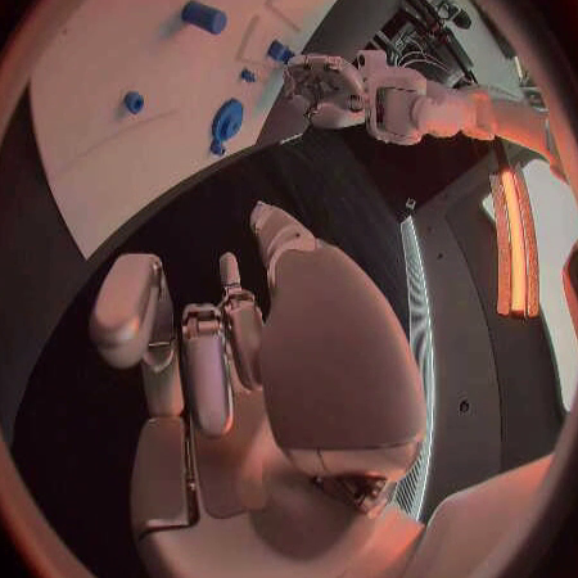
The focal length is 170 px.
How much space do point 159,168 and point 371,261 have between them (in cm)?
143.1

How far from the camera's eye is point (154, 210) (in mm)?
209

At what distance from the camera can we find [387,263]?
1533 millimetres

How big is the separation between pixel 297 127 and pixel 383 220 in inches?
65.45

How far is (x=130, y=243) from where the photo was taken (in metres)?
0.19

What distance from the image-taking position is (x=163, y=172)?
6.85 inches

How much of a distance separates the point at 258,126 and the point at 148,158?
26.4cm

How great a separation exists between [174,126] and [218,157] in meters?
0.14

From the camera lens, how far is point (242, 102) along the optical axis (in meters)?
0.21

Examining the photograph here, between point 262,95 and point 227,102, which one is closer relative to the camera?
point 227,102

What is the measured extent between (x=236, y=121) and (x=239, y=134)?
0.07 metres

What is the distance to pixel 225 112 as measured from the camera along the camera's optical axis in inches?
7.35

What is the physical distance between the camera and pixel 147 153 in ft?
0.42

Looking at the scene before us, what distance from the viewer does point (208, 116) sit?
0.575 feet

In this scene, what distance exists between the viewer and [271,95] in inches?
10.15

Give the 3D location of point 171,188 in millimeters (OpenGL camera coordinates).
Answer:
(-181, 126, -213)

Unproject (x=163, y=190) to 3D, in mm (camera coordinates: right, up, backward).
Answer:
(-183, 117, -197)

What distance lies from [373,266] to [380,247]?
34.5 cm

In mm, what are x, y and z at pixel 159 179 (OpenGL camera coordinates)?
(-173, 120, -175)
